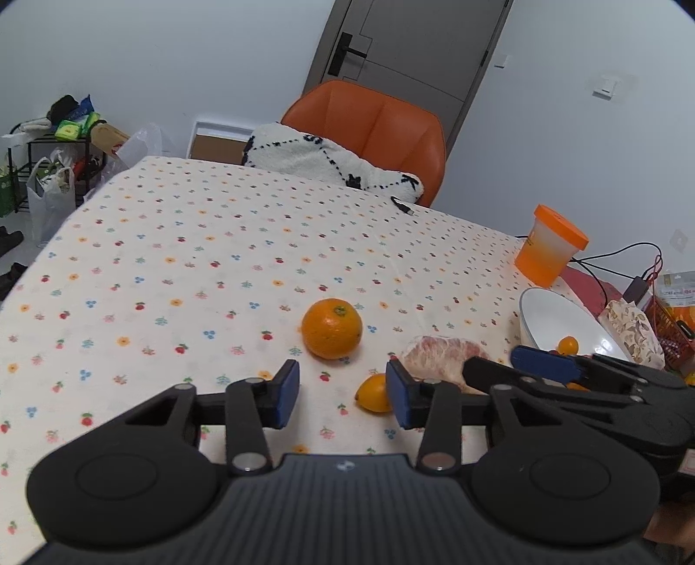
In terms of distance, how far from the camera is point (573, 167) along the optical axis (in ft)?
2.987

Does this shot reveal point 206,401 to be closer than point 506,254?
Yes

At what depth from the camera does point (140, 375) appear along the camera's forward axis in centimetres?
14.7

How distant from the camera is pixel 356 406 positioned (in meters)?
0.183

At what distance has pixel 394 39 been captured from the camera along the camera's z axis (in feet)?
4.012

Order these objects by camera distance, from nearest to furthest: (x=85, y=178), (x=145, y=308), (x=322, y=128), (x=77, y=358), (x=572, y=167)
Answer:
(x=77, y=358), (x=145, y=308), (x=322, y=128), (x=572, y=167), (x=85, y=178)

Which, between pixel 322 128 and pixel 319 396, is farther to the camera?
pixel 322 128

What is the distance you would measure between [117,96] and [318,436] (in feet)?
5.916

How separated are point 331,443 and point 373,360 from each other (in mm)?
72

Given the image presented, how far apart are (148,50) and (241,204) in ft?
4.918

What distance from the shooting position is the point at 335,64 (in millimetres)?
1276

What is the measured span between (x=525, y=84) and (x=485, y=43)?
1.417ft

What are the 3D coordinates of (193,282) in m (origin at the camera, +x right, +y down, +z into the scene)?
(-0.110, -0.006, 0.216)

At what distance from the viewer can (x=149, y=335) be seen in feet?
0.554

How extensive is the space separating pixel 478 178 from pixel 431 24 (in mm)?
863

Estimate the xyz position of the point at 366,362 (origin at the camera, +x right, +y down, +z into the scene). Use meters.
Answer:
(0.014, 0.048, 0.214)

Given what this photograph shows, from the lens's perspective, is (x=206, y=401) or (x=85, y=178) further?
(x=85, y=178)

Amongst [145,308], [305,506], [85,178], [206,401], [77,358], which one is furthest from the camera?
[85,178]

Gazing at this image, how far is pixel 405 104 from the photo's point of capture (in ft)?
2.756

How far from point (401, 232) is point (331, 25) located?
1.382m

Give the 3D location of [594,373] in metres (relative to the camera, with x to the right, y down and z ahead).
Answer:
(0.162, 0.053, 0.159)

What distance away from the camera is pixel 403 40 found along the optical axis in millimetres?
1232

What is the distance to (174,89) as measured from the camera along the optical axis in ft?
3.866
